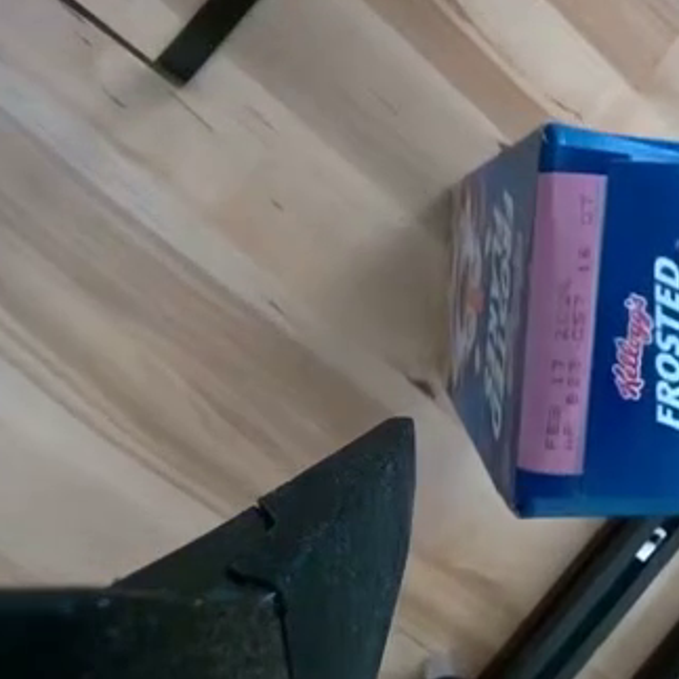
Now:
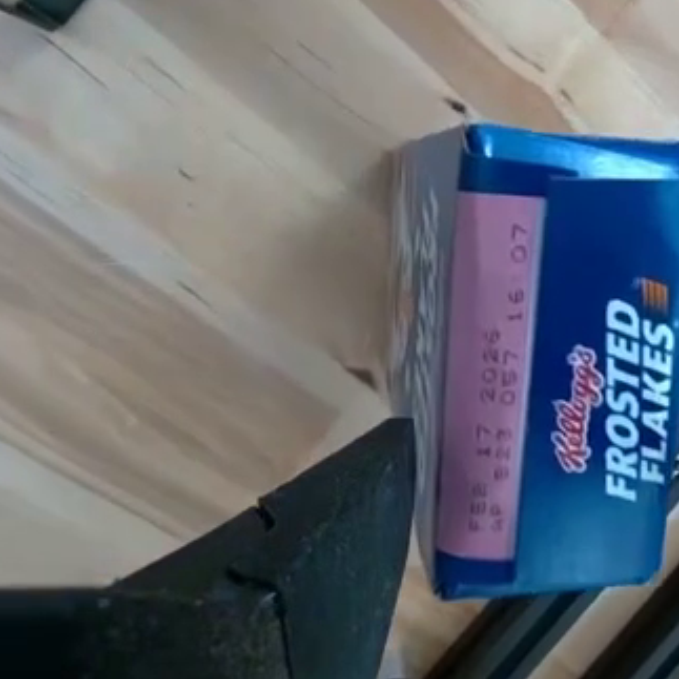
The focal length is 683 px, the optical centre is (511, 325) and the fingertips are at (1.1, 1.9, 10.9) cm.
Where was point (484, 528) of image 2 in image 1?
[558, 447]
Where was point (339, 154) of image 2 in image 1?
[407, 190]
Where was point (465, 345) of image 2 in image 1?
[543, 295]
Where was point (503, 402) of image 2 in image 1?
[574, 338]
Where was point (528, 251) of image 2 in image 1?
[594, 216]
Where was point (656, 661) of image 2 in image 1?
out of view
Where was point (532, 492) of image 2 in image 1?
[597, 417]
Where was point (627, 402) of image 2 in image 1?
[672, 343]
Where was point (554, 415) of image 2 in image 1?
[614, 350]
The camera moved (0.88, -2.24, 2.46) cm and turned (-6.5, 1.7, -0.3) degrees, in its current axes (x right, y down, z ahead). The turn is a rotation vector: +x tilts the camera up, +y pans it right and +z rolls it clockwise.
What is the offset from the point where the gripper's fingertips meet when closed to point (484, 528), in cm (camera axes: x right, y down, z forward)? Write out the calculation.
Match in image 1: (558, 447)
Lens distortion: small
With the camera's turn undone = (558, 447) rotated by (6.5, -1.7, 0.3) degrees = (537, 368)
Disparity in y = 368 − 528 = -160 px
Pixels from centre = 368 − 325 = 43 px
Depth = (focal length × move down − pixels from centre × move ahead) / disparity = (683 × (-2.24) − 43 × 2.46) / (-160) = (-1529.92 − 105.78) / (-160) = -1635.7 / (-160) = 10.2 cm
Right of the camera = (x − centre x) × depth / focal length = (484 − 511) × 10.2 / 683 = -0.4 cm
Down from the camera = (y − centre y) × depth / focal length = (528 − 325) × 10.2 / 683 = 3.0 cm
Offset = (right, down, depth) − fingertips = (-0.4, 3.0, 10.2) − (1.1, 1.9, 10.9) = (-1.5, 1.1, -0.7) cm
If I closed now, would that point be between the fingertips? yes
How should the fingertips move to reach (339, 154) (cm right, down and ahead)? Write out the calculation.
Match in image 1: (407, 190)
Lens distortion: small
With the camera's turn undone = (407, 190) rotated by (6.5, -1.7, 0.3) degrees = (384, 106)
Disparity in y = 106 − 154 = -48 px
Pixels from centre = 106 − 325 = -219 px
Depth = (focal length × move down − pixels from centre × move ahead) / disparity = (683 × (-2.24) − (-219) × 2.46) / (-48) = (-1529.92 − (-538.74)) / (-48) = -991.18 / (-48) = 20.6 cm
Right of the camera = (x − centre x) × depth / focal length = (339 − 511) × 20.6 / 683 = -5.2 cm
Down from the camera = (y − centre y) × depth / focal length = (154 − 325) × 20.6 / 683 = -5.2 cm
Offset = (right, down, depth) − fingertips = (-5.2, -5.2, 20.6) − (1.1, 1.9, 10.9) = (-6.3, -7.1, 9.7) cm
If I closed now, would that point be between the fingertips? no
